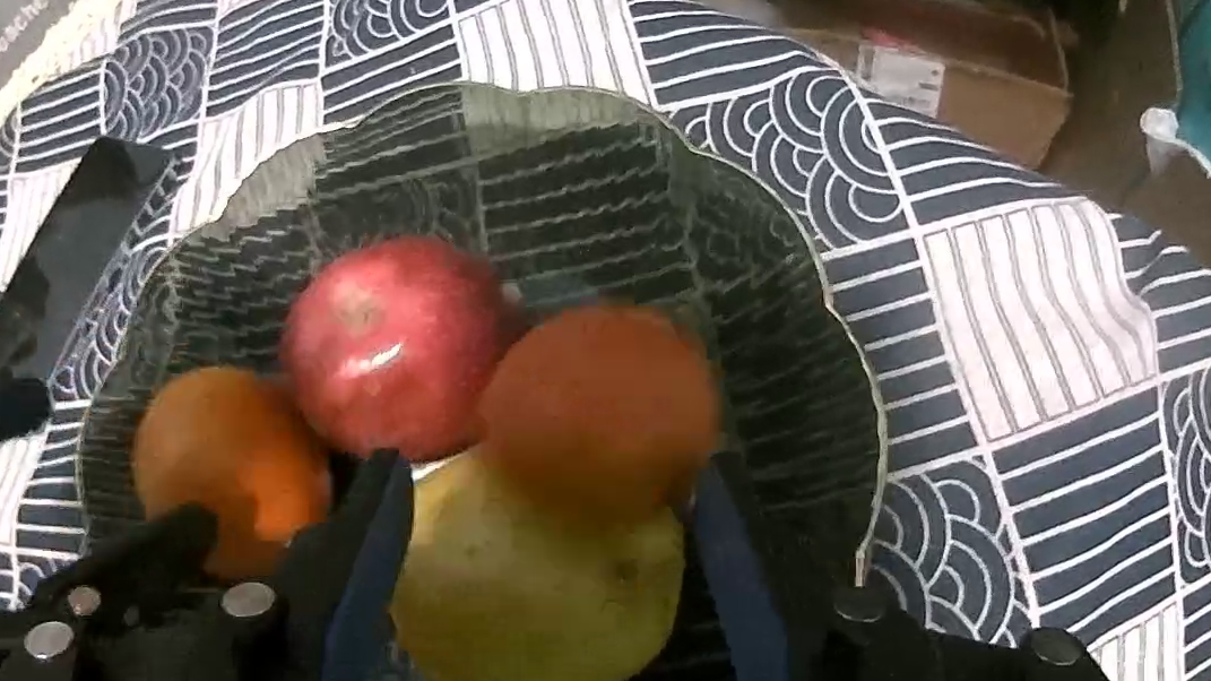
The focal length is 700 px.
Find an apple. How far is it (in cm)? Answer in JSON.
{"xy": [395, 342], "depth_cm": 18.5}
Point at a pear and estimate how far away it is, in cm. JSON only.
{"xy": [513, 602], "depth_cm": 13.7}
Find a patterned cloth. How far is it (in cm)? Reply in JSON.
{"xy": [1117, 464], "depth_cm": 15.5}
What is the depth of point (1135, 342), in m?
0.164
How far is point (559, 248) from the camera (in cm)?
23.9
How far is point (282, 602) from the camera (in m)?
0.075
